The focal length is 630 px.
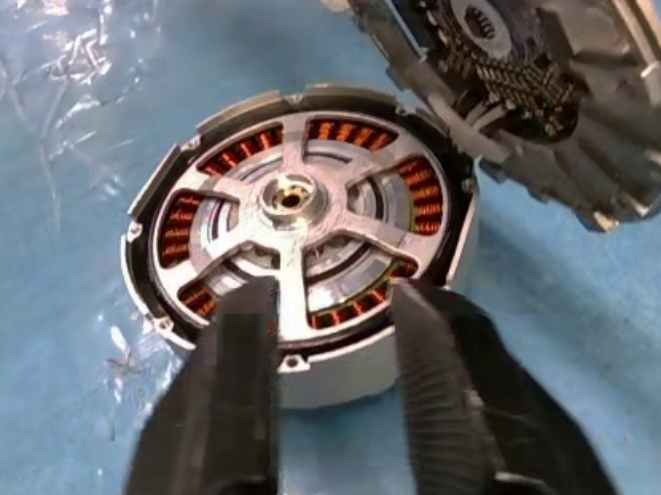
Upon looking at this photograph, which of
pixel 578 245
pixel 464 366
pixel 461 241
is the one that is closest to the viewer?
pixel 464 366

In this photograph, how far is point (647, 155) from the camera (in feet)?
0.36

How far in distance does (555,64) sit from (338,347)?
6.8cm

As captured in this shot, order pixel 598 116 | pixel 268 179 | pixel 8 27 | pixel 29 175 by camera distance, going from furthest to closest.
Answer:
pixel 8 27, pixel 29 175, pixel 268 179, pixel 598 116

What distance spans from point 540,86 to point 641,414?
8.1cm

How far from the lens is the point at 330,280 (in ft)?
0.46

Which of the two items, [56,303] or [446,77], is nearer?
[446,77]

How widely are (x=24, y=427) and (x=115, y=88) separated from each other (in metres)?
0.15

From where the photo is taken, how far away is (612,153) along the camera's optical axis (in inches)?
4.60

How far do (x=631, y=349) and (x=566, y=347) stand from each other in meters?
0.01

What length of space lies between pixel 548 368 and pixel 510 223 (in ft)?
0.15

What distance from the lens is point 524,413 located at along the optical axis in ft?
0.23

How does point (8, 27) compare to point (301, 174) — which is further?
point (8, 27)

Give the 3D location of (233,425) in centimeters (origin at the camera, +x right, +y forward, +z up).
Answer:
(-1.0, 6.5, -1.9)

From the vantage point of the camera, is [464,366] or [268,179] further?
[268,179]

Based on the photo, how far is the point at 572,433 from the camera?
6.9cm

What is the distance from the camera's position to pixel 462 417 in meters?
0.07

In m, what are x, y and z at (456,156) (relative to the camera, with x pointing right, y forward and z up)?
(0.030, 0.155, 0.022)

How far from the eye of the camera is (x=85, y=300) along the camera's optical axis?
0.19 m

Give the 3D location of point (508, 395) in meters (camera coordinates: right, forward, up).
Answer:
(0.019, 0.071, -0.016)

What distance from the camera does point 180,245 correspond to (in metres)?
0.16

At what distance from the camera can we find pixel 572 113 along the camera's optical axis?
0.12m

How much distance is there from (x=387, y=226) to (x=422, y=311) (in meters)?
0.05
